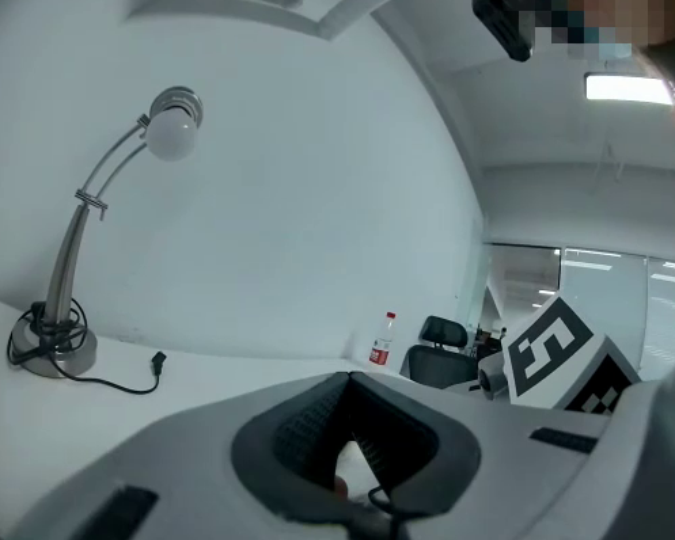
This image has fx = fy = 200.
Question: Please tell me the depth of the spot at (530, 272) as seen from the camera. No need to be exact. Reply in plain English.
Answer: I'd say 323 centimetres.

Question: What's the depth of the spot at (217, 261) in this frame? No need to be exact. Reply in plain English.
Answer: It's 45 centimetres away.

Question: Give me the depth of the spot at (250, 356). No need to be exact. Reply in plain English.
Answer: Around 52 centimetres.

